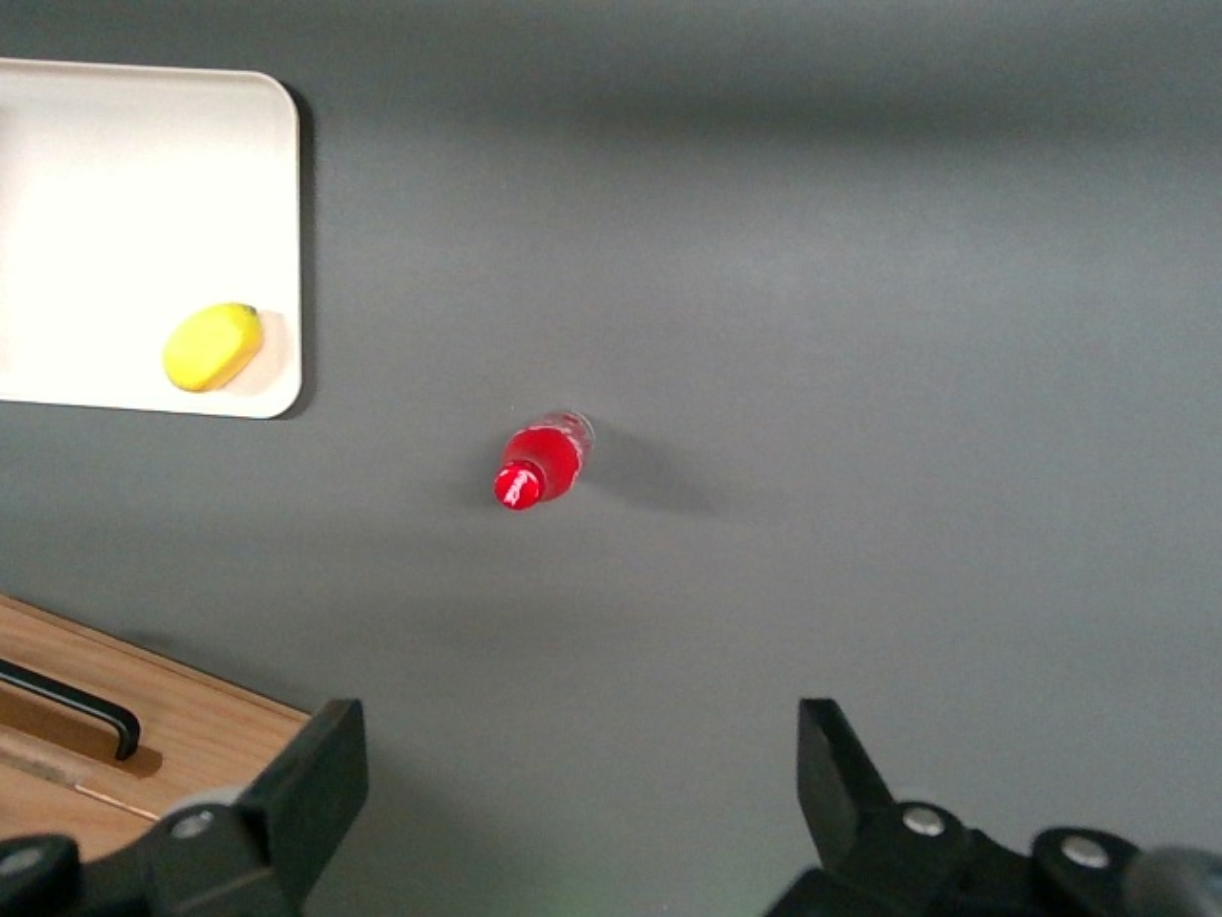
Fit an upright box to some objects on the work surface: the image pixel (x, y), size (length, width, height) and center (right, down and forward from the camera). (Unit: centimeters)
red bottle: [541, 461], [4.6, 4.3, 16.8], [-4.2, -0.4, 51.8] cm

